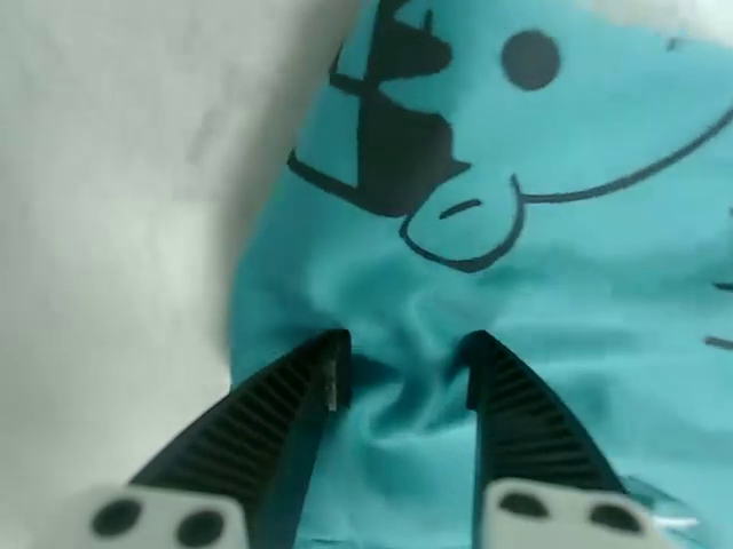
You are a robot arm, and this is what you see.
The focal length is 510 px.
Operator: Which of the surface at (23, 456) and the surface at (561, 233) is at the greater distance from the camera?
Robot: The surface at (23, 456).
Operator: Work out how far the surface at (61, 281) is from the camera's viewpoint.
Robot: 5.8 in.
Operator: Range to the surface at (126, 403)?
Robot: 6.4 in.
